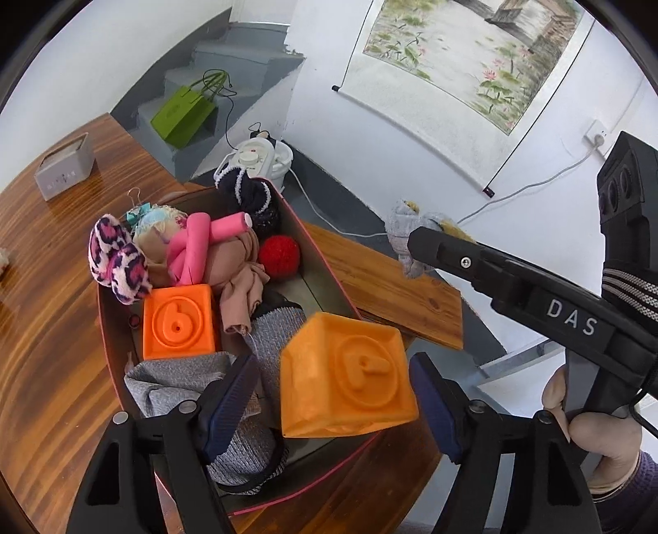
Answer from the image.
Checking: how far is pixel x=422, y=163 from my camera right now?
849 mm
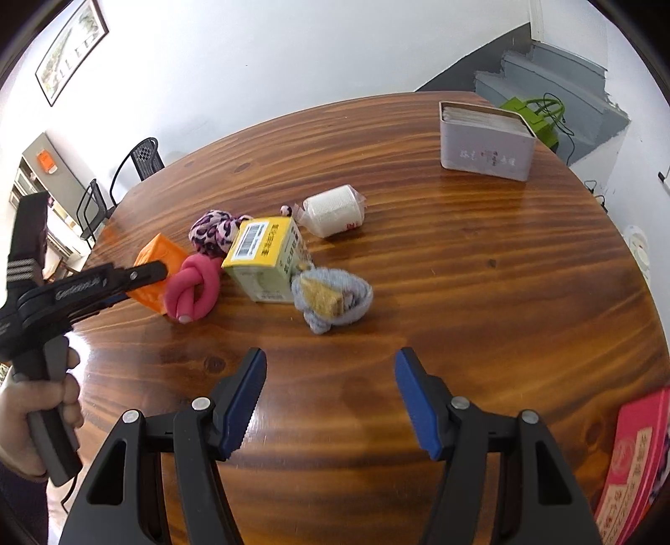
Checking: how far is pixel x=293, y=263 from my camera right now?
181 mm
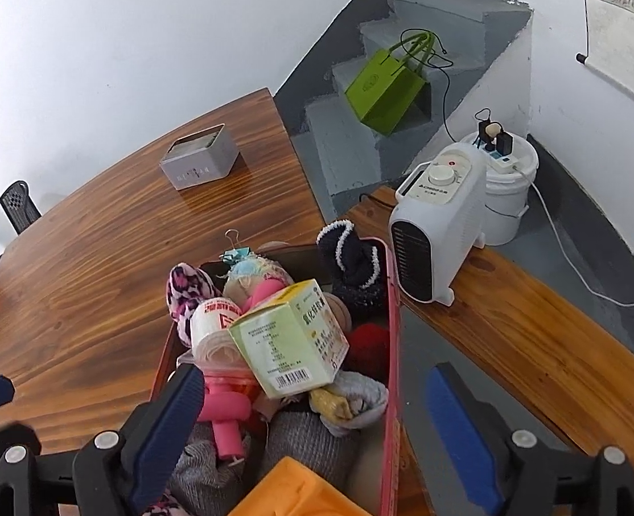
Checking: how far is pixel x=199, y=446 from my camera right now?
170 mm
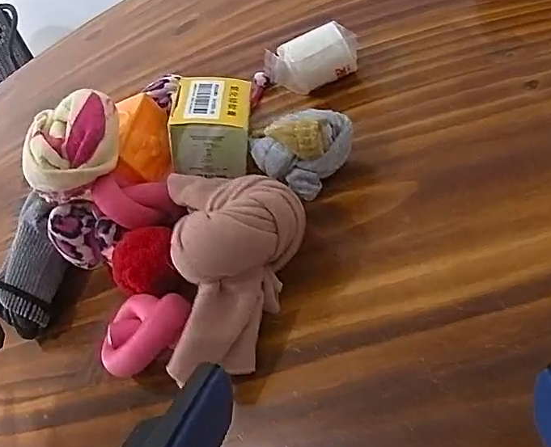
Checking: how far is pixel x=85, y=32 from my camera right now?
677 mm
